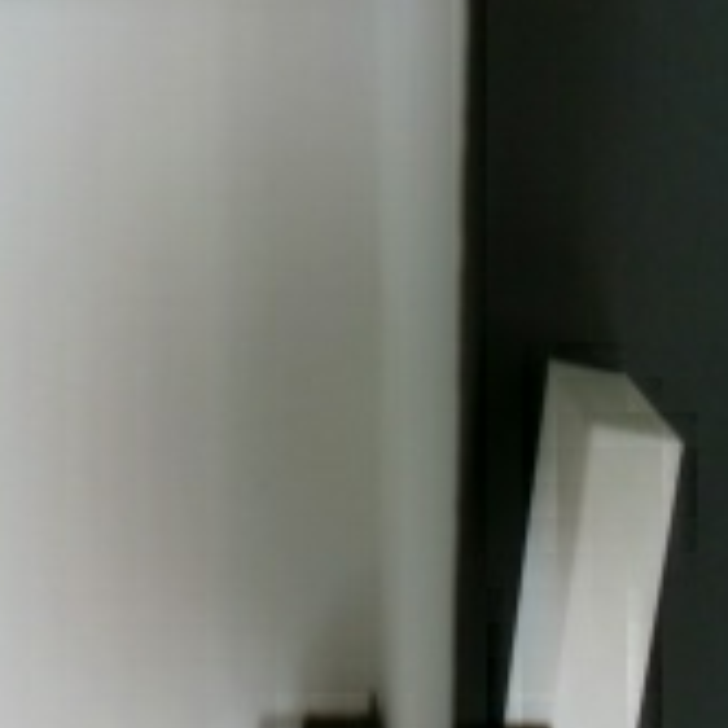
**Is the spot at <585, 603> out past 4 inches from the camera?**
yes

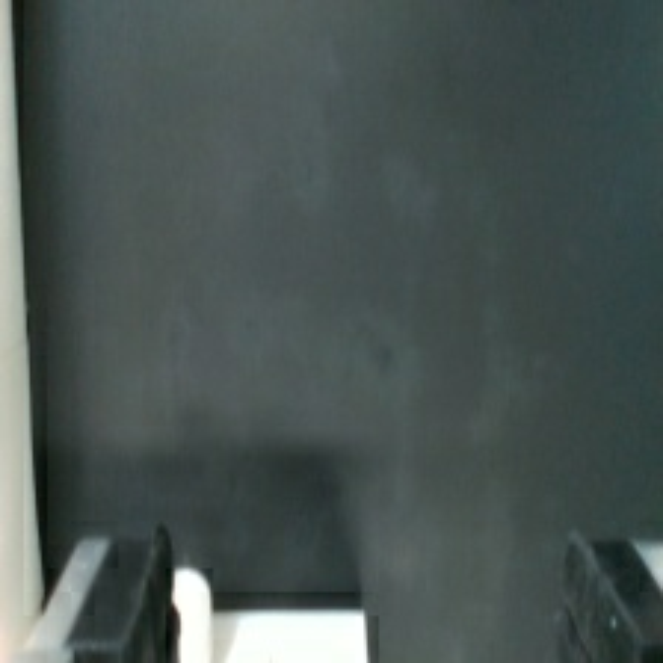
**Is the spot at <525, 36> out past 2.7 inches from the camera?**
yes

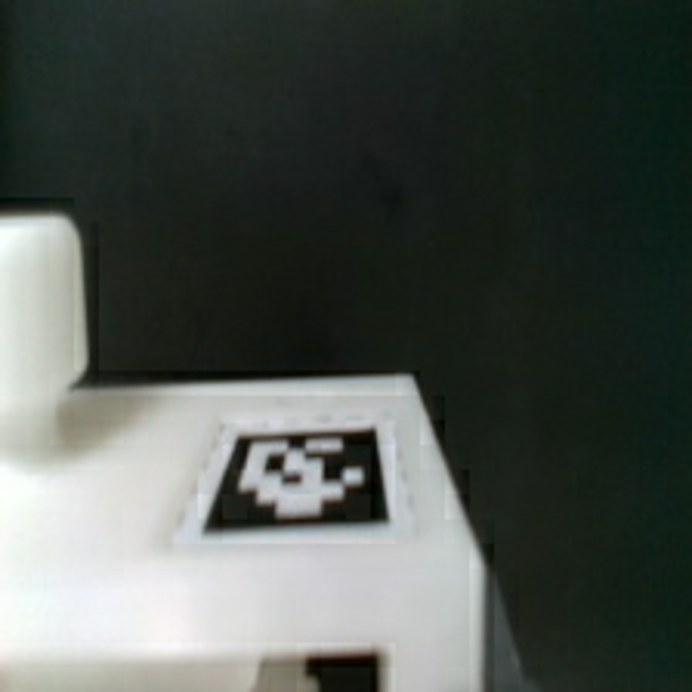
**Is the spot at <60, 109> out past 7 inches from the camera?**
no

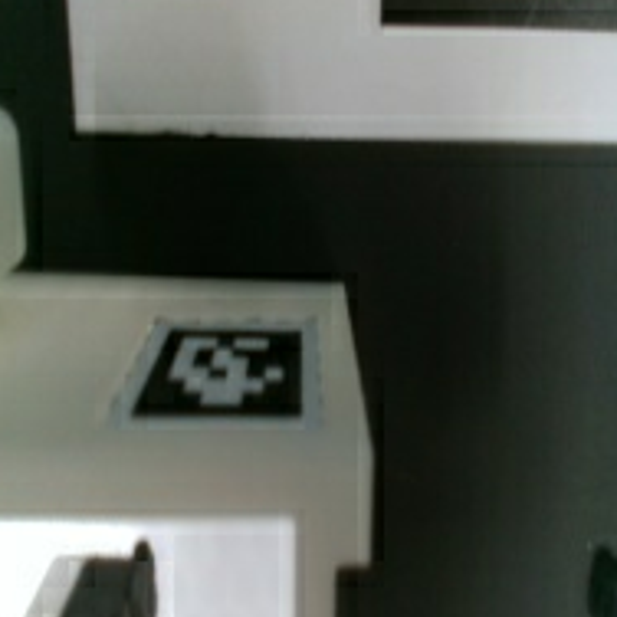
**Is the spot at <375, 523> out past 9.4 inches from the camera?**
no

